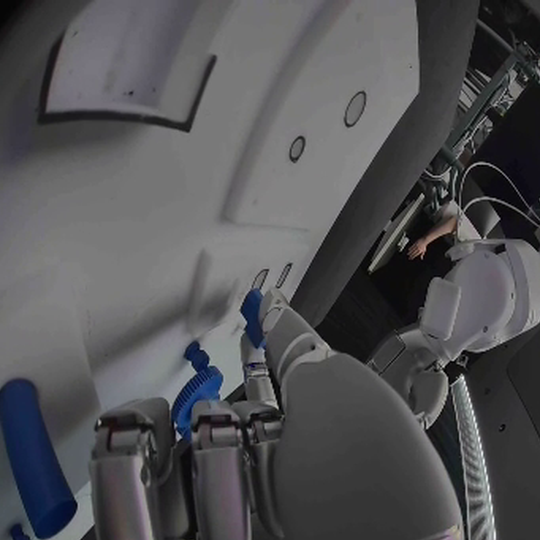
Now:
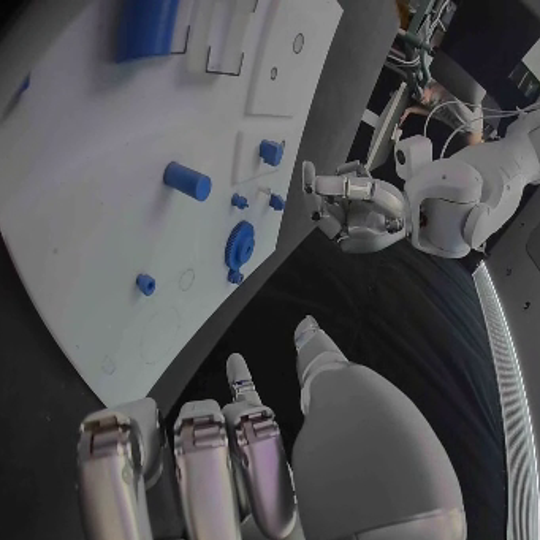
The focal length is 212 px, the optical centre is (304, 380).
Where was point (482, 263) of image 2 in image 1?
[461, 377]
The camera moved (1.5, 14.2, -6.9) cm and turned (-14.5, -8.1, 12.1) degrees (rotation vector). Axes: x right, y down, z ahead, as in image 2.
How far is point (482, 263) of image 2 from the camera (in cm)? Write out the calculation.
In image 1: (461, 377)
Lens distortion: too large to triangulate
Depth ≈ 224.2 cm
